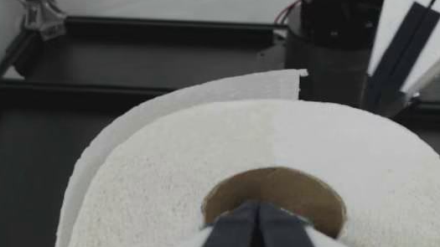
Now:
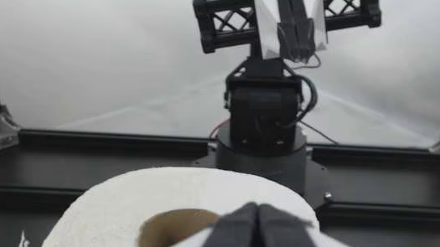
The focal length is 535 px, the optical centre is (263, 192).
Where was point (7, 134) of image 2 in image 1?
[53, 22]
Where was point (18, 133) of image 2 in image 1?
[64, 21]
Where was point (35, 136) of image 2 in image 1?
[83, 25]
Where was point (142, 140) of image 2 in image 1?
[199, 27]
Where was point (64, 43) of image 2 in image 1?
out of view
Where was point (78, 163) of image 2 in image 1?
[131, 56]
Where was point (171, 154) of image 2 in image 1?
[233, 43]
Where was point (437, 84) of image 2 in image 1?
out of view
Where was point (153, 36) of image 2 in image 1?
out of view
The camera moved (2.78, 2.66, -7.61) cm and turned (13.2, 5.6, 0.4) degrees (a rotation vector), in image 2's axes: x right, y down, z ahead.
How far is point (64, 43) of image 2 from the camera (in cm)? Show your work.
In image 1: out of view, so can't triangulate
Depth by eye ≈ 80.6 cm
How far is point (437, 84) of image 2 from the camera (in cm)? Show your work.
In image 1: out of view, so can't triangulate
Depth by eye ≈ 84.6 cm
